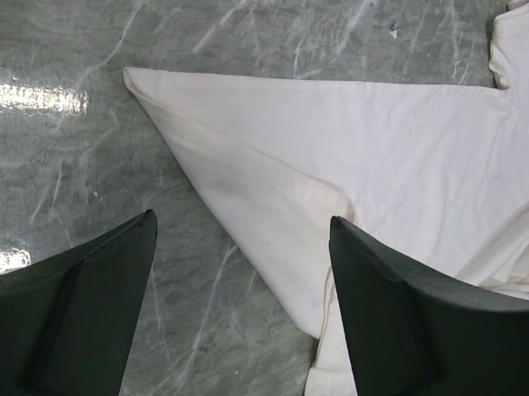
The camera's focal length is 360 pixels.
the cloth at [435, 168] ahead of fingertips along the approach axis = 0.166 metres
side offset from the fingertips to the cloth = 0.192 metres right
